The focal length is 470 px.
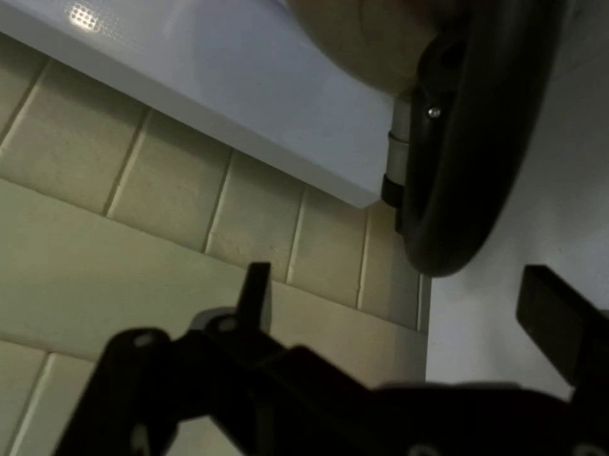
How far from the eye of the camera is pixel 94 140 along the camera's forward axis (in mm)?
381

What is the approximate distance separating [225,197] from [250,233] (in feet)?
0.13

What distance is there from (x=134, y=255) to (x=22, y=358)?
0.10m

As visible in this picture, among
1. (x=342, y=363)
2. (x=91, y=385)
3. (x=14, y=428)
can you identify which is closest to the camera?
(x=91, y=385)

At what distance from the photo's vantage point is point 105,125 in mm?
391

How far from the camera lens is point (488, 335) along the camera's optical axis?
41.4 cm

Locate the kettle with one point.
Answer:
(366, 38)

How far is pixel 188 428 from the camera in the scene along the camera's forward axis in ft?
1.16

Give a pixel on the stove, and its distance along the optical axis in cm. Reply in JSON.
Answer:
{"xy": [213, 88], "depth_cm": 34.2}

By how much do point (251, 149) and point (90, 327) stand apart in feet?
0.59

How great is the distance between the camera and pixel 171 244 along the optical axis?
38.5 cm

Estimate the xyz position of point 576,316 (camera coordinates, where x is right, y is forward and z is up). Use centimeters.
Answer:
(7.4, 12.6, -2.4)

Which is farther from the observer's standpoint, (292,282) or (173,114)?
(292,282)

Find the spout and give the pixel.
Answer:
(398,155)

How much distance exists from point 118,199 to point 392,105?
0.25 m

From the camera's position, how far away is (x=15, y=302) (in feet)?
1.02

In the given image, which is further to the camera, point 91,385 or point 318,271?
point 318,271

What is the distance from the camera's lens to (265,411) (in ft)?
0.31

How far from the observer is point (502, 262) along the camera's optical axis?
0.43 m

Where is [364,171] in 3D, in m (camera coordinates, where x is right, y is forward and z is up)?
(0.052, 0.407, 0.050)
